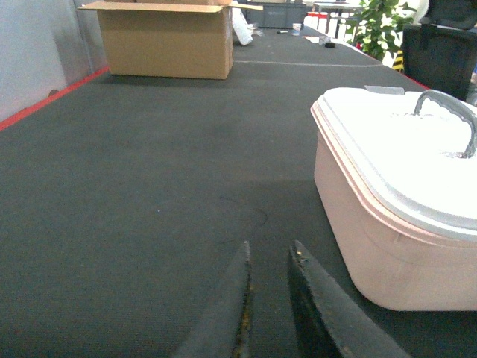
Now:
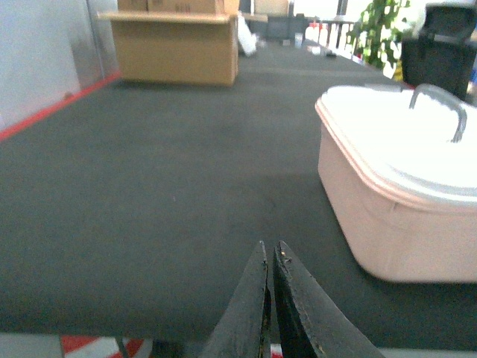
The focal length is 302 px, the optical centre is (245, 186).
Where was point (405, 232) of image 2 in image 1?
[409, 263]
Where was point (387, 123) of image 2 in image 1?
[389, 133]
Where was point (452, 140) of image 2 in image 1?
[462, 156]
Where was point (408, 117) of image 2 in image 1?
[412, 126]
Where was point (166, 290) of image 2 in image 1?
[145, 321]
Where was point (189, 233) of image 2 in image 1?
[173, 252]
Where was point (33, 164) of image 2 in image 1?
[9, 171]
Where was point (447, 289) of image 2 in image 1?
[454, 318]
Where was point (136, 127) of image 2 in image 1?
[122, 128]
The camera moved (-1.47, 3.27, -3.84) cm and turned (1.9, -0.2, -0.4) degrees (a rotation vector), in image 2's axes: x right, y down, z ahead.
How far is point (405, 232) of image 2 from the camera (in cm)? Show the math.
Same point in image 1: (409, 263)
Lens distortion: small
Without the rotation = (409, 263) rotated by (-1.9, 0.2, 0.4) degrees = (411, 275)
Disparity in y = 275 − 232 = 43 px
Pixels from centre = 275 − 186 = 89 px
Depth = (focal length × move down − pixels from centre × move ahead) ÷ disparity = (302 × 3.27 − 89 × (-3.84)) ÷ 43 = (987.54 − (-341.76)) ÷ 43 = 1329.3 ÷ 43 = 30.9 cm
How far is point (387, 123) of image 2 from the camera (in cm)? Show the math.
Same point in image 1: (389, 133)
Lens distortion: small
Without the rotation = (389, 133) rotated by (-1.9, 0.2, 0.4) degrees = (390, 144)
Disparity in y = 144 − 123 = 21 px
Pixels from centre = 144 − 186 = -42 px
Depth = (focal length × move down − pixels from centre × move ahead) ÷ disparity = (302 × 3.27 − (-42) × (-3.84)) ÷ 21 = (987.54 − 161.28) ÷ 21 = 826.26 ÷ 21 = 39.3 cm
